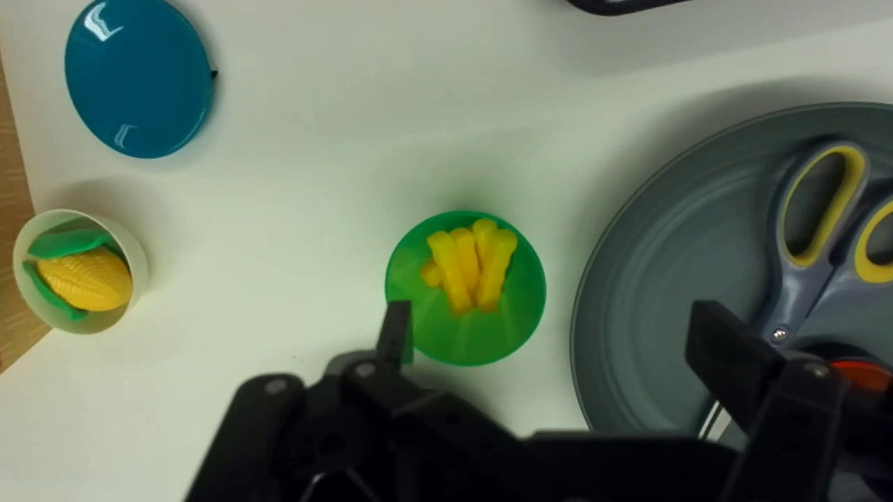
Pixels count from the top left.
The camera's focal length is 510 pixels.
Any idea how far the green cup at pixel (x=469, y=340) is from the grey pan at pixel (x=680, y=253)?
5.3 inches
Any idea how wide the bowl at pixel (x=57, y=220) is?
3.2 inches
